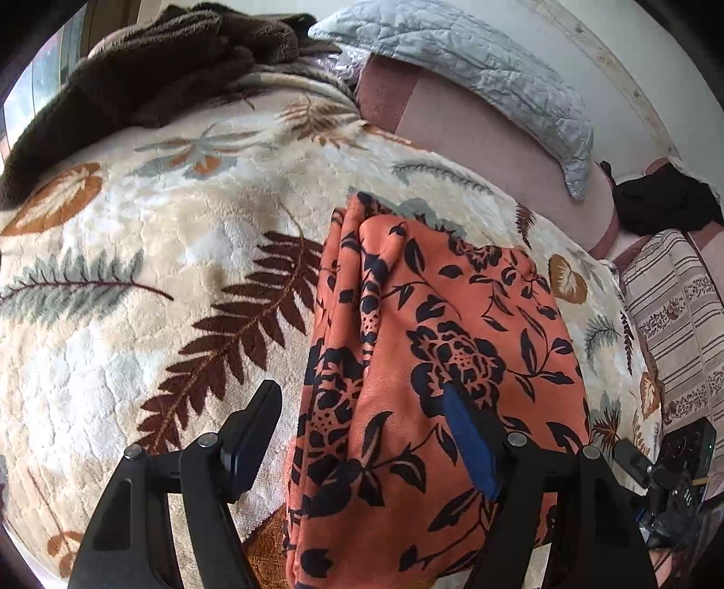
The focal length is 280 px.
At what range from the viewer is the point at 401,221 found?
19.8cm

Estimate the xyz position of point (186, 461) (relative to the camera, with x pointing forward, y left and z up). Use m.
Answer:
(0.060, 0.050, -0.043)

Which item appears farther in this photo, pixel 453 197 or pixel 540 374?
pixel 453 197

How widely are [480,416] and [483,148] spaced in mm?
564

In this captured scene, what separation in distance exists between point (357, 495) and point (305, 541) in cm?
3.0

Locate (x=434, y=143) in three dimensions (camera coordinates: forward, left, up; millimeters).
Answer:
(472, -147, 337)

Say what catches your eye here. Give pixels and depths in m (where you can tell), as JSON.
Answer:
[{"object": "quilted pale grey pillow", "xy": [475, 77]}, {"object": "striped cushion", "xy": [679, 317]}, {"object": "mauve bolster", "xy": [489, 150], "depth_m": 0.457}]

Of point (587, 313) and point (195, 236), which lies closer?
point (195, 236)

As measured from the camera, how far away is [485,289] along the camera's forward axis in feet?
0.699

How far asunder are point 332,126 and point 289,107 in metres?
0.074

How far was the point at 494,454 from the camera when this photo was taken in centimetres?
6.7

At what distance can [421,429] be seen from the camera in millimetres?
127

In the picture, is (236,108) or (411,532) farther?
(236,108)

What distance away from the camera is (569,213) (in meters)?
0.519

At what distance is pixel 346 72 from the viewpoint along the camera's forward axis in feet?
1.369

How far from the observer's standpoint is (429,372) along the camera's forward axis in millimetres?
144

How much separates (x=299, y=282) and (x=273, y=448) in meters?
0.117

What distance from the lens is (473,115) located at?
411 millimetres
